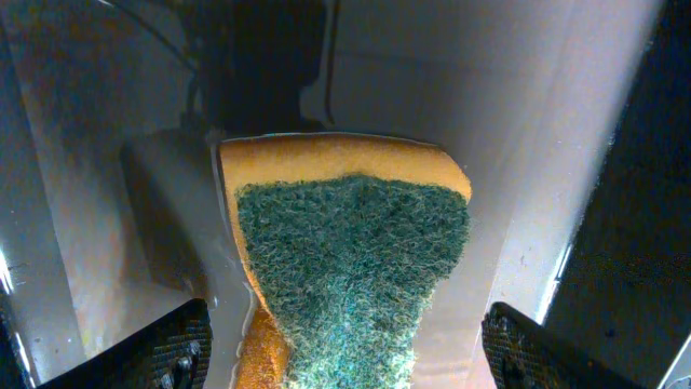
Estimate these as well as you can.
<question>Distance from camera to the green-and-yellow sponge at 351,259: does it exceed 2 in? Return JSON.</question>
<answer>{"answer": true}</answer>
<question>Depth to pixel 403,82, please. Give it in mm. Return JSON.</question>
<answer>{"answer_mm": 90}</answer>
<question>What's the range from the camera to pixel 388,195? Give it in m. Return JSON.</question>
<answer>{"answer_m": 0.078}</answer>
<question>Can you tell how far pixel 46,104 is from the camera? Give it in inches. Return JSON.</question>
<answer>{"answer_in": 2.9}</answer>
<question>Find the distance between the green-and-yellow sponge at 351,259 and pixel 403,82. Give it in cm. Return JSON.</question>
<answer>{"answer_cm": 4.7}</answer>
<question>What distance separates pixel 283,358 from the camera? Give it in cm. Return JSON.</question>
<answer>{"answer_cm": 9.0}</answer>
